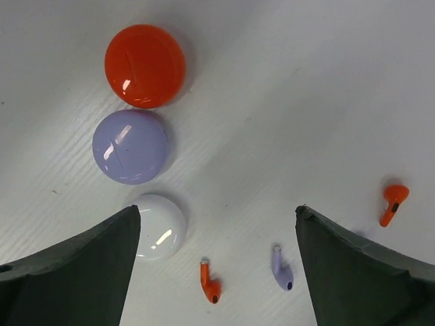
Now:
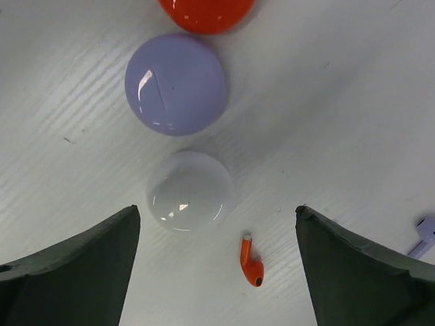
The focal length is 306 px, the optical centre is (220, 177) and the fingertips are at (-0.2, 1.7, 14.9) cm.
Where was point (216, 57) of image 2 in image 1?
[160, 123]
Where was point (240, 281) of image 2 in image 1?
[201, 299]
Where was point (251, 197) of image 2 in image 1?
[202, 228]
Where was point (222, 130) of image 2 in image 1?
[172, 177]
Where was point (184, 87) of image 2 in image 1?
[136, 148]
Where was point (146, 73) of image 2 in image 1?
[107, 140]
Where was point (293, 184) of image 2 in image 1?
[236, 215]
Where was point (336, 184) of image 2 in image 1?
[272, 213]
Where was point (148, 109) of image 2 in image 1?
[111, 166]
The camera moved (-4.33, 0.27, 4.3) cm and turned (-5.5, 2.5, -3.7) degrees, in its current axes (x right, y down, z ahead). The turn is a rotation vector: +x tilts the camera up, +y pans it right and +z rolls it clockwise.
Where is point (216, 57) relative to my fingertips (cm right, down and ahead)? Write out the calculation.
Same point in image 1: (160, 123)
Lens distortion: small
With the camera's turn undone = (160, 123) rotated by (5.5, -2.5, 3.7) degrees = (149, 87)
Disparity in x = 149 - 216 = -67 px
Pixels from centre = 149 - 220 = -71 px
Depth = (focal length × move right - pixels from centre × move ahead) / disparity = (306 × (-4.33) - (-71) × 4.3) / (-67) = (-1324.98 - (-305.3)) / (-67) = -1019.68 / (-67) = 15.2 cm
Right of the camera = (x - centre x) × depth / focal length = (216 - 220) × 15.2 / 306 = -0.2 cm
Down from the camera = (y - centre y) × depth / focal length = (57 - 177) × 15.2 / 306 = -6.0 cm
From the fingertips = (right, down, depth) - fingertips = (-0.2, -6.0, 15.2) - (-0.2, 1.7, 14.9) = (0.0, -7.7, 0.3) cm
Between the fingers? no
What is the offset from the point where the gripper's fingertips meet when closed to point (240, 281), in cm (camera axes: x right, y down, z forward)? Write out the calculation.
Same point in image 1: (201, 299)
Lens distortion: small
With the camera's turn undone = (201, 299) rotated by (5.5, -2.5, 3.7) degrees = (182, 265)
Disparity in x = 182 - 240 = -58 px
Pixels from centre = 182 - 220 = -38 px
Depth = (focal length × move right - pixels from centre × move ahead) / disparity = (306 × (-4.33) - (-38) × 4.3) / (-58) = (-1324.98 - (-163.4)) / (-58) = -1161.58 / (-58) = 20.0 cm
Right of the camera = (x - centre x) × depth / focal length = (240 - 220) × 20.0 / 306 = 1.3 cm
Down from the camera = (y - centre y) × depth / focal length = (281 - 177) × 20.0 / 306 = 6.8 cm
From the fingertips = (right, down, depth) - fingertips = (1.3, 6.8, 20.0) - (-0.2, 1.7, 14.9) = (1.5, 5.1, 5.1) cm
Between the fingers? no
